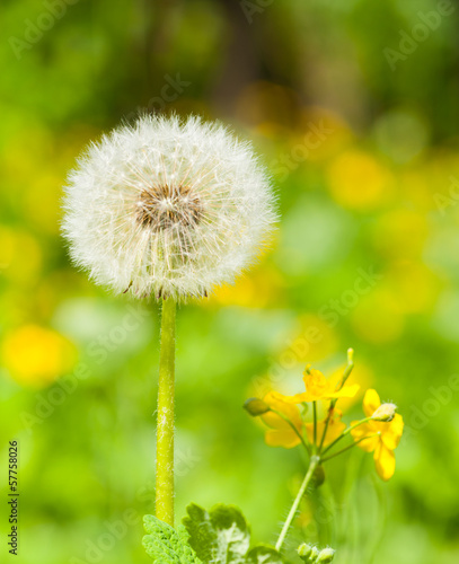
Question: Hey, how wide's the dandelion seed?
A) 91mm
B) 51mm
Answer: B

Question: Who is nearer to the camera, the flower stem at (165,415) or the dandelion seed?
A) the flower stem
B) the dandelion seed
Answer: A

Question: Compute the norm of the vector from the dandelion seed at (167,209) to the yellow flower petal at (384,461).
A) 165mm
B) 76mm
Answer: B

